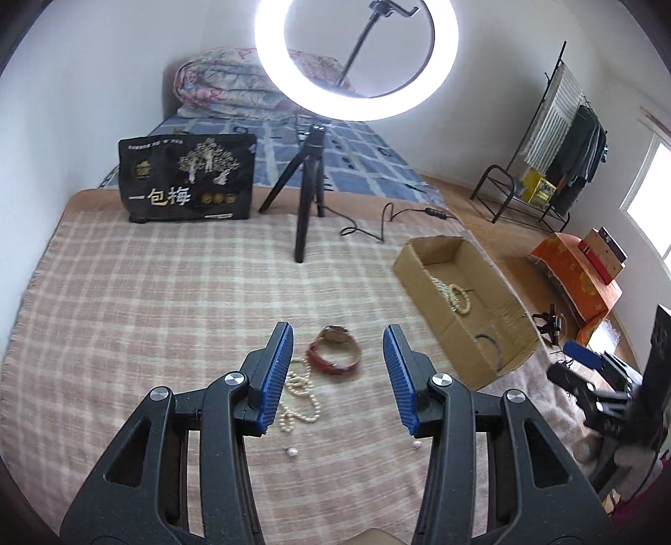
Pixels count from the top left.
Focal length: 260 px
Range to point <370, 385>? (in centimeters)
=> 27.5 cm.
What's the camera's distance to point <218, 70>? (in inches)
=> 26.8 in.
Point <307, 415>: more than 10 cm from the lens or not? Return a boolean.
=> True
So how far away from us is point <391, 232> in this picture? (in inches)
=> 20.3 in.
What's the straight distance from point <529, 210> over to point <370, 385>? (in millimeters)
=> 2965 mm.
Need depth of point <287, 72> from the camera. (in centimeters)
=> 24.1 cm.
